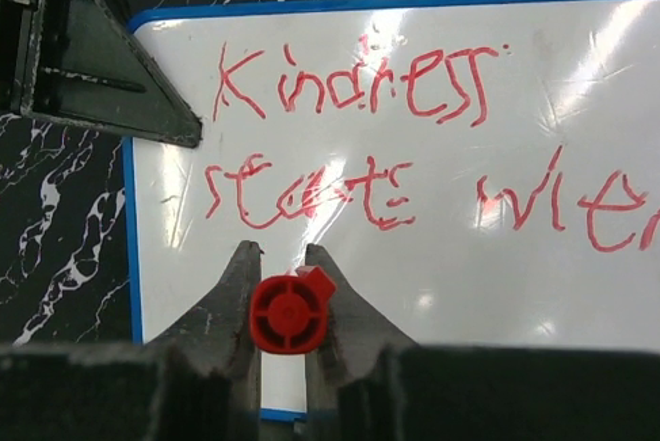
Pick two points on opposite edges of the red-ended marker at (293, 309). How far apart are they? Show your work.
Actual span ≈ 1.3 cm
Edges: (252, 303), (326, 315)
Apparent span = √((326 - 252)² + (315 - 303)²) = 75 px
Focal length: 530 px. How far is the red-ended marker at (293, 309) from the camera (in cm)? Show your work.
Distance from the camera = focal length · actual span / apparent span = 530 · 1.3 / 75 = 9.2 cm
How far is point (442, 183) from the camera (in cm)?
24.5
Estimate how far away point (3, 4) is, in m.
0.23
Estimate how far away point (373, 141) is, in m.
0.25
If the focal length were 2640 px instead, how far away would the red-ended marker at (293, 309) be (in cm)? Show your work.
Distance from the camera = focal length · actual span / apparent span = 2640 · 1.3 / 75 = 45.8 cm
